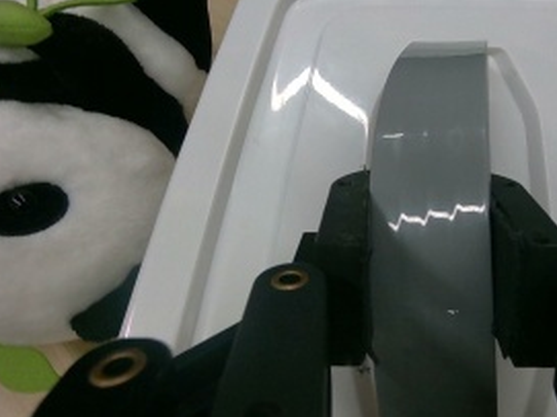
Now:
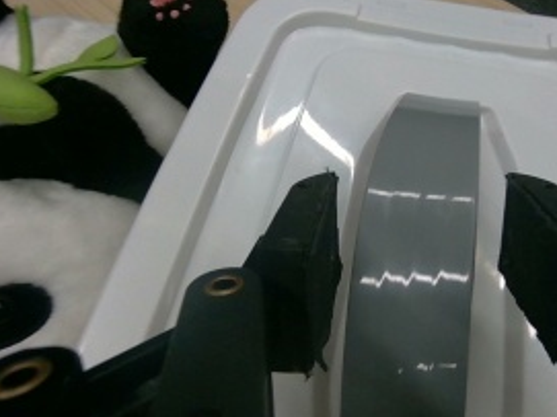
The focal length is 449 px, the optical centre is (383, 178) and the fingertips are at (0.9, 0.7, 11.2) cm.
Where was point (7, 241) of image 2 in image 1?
[26, 145]
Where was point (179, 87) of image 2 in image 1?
[172, 25]
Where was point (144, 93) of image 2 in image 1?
[141, 30]
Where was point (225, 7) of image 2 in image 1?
out of view
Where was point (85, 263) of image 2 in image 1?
[91, 167]
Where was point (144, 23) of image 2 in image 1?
out of view
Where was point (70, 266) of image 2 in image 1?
[79, 168]
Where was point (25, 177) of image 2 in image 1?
[43, 101]
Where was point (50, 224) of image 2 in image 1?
[61, 134]
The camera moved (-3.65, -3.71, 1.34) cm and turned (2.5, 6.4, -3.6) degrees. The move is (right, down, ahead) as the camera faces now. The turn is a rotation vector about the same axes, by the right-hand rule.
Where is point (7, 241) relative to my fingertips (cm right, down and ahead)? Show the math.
Match in image 1: (26, 145)
Lens distortion: small
With the camera's turn undone = (26, 145) rotated by (-2.5, -6.4, 3.6) degrees = (-60, 136)
Disparity in y = 136 - 241 = -105 px
Pixels from centre = 136 - 178 = -42 px
Depth = (focal length · move down - pixels from centre · move ahead) / disparity = (449 · (-3.71) - (-42) · 1.34) / (-105) = (-1665.79 - (-56.28)) / (-105) = -1609.51 / (-105) = 15.3 cm
Right of the camera ≈ -13.0 cm
Down from the camera ≈ 2.2 cm
Offset = (right, down, depth) - fingertips = (-13.0, 2.2, 15.3) - (0.9, 0.7, 11.2) = (-13.9, 1.5, 4.1) cm
If I closed now, would that point be between the fingertips? no
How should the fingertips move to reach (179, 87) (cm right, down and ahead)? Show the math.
Match in image 1: (172, 25)
Lens distortion: small
With the camera's turn undone = (172, 25) rotated by (-2.5, -6.4, 3.6) degrees = (121, 23)
Disparity in y = 23 - 87 = -64 px
Pixels from centre = 23 - 178 = -155 px
Depth = (focal length · move down - pixels from centre · move ahead) / disparity = (449 · (-3.71) - (-155) · 1.34) / (-64) = (-1665.79 - (-207.7)) / (-64) = -1458.09 / (-64) = 22.8 cm
Right of the camera = (x - centre x) · depth / focal length = (179 - 383) · 22.8 / 449 = -10.4 cm
Down from the camera = (y - centre y) · depth / focal length = (87 - 178) · 22.8 / 449 = -4.6 cm
Offset = (right, down, depth) - fingertips = (-10.4, -4.6, 22.8) - (0.9, 0.7, 11.2) = (-11.3, -5.3, 11.6) cm
If I closed now, would that point be between the fingertips? no
